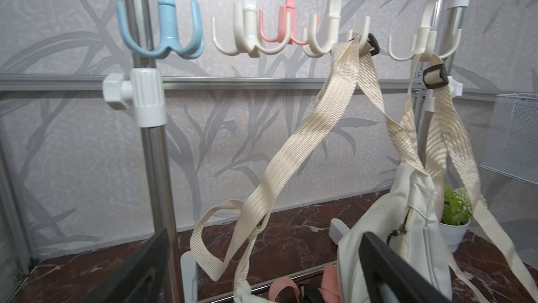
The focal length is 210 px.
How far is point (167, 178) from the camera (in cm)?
21.8
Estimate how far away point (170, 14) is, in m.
0.19
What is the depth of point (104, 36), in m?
0.47
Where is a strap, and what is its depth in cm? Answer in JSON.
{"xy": [455, 139], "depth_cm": 27.1}
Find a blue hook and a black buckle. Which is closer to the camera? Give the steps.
Blue hook: pixel (169, 44), depth ≈ 18.7 cm
Black buckle: pixel (439, 67), depth ≈ 26.9 cm
Compare the depths: 18.7 < 26.9
Closer to the camera: blue hook
